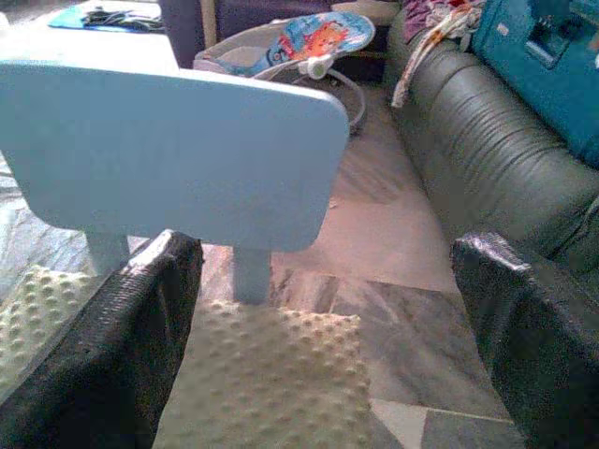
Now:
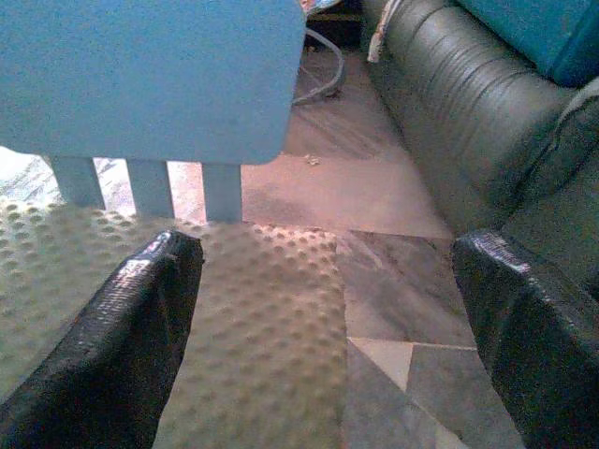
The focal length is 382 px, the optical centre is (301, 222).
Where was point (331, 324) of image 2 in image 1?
[358, 430]
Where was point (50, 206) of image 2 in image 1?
[81, 280]
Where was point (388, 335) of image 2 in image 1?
[401, 397]
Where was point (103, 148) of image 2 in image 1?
[137, 227]
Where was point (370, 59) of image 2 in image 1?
[394, 104]
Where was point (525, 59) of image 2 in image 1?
[556, 134]
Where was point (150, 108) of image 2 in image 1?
[187, 194]
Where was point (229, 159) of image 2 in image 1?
[260, 244]
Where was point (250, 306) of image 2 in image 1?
[277, 409]
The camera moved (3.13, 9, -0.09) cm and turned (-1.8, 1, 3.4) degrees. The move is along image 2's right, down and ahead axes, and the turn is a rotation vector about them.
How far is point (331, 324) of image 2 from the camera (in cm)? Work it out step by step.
In image 1: (358, 430)
Lens distortion: small
Corrected for the turn = (358, 430) rotated by (1.8, -1, -3.4) degrees = (362, 411)
Parallax in y = 411 − 324 = 87 px
Pixels from centre = 411 − 222 = 189 px
Depth = (focal length × move down − pixels from centre × move ahead) / parallax = (382 × 9 − 189 × (-0.09)) / 87 = (3438 − (-17.01)) / 87 = 3455.01 / 87 = 39.7 cm
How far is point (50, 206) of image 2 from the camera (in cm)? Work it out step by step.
In image 1: (81, 280)
Lens distortion: small
Corrected for the turn = (81, 280) rotated by (1.8, -1, -3.4) degrees = (77, 281)
Parallax in y = 281 − 206 = 75 px
Pixels from centre = 281 − 222 = 59 px
Depth = (focal length × move down − pixels from centre × move ahead) / parallax = (382 × 9 − 59 × (-0.09)) / 75 = (3438 − (-5.31)) / 75 = 3443.31 / 75 = 45.9 cm
